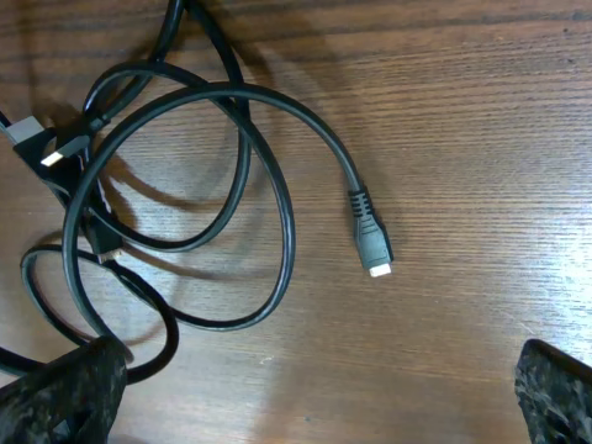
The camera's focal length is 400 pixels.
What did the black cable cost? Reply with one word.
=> Unknown
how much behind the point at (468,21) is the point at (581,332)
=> Close to 48 mm.
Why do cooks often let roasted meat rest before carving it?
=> Resting helps the meat hold on to its juices when it is cut.
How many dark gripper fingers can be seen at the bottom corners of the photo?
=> There are two gripper fingers, one in each bottom corner.
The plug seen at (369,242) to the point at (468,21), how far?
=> ~95 mm
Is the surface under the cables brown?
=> Yes, it's brown.
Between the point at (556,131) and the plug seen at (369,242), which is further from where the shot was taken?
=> The plug seen at (369,242) lies farther out.
